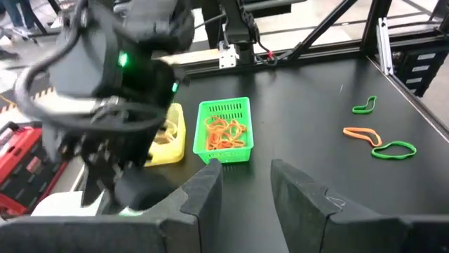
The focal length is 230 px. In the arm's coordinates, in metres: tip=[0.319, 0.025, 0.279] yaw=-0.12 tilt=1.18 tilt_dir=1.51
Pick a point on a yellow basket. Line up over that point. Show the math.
Yellow basket: pixel (165, 150)
Going straight down, the gripper lands: below the picture
Error right in the picture ≈ -0.168 m
Error up in the picture ≈ 0.239 m
Picture right, in the arm's axes = (cos(yaw), sin(yaw)) = (cos(-0.12), sin(-0.12)) = (0.993, -0.120)
Picture up, in the arm's axes = (-sin(yaw), cos(yaw)) = (0.120, 0.993)
Move = error right × picture right + error up × picture up = -0.168 × (0.993, -0.120) + 0.239 × (0.120, 0.993) = (-0.138, 0.257) m
Goal = tip + move = (0.319, 0.025) + (-0.138, 0.257) = (0.181, 0.282) m
Distance to move = √((-0.138)² + 0.257²) = 0.292 m
Lined up before the move (within 0.02 m)? 0.292 ≥ 0.02, so no
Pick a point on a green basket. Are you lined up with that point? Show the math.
Green basket: pixel (229, 109)
Going straight down, the gripper lands: below the picture
Error right in the picture ≈ -0.038 m
Error up in the picture ≈ 0.357 m
Picture right, in the arm's axes = (cos(yaw), sin(yaw)) = (cos(-0.12), sin(-0.12)) = (0.993, -0.120)
Picture up, in the arm's axes = (-sin(yaw), cos(yaw)) = (0.120, 0.993)
Move = error right × picture right + error up × picture up = -0.038 × (0.993, -0.120) + 0.357 × (0.120, 0.993) = (0.005, 0.359) m
Goal = tip + move = (0.319, 0.025) + (0.005, 0.359) = (0.324, 0.384) m
Distance to move = √(0.005² + 0.359²) = 0.359 m
Lined up (within 0.02 m)? 0.359 ≥ 0.02, so no
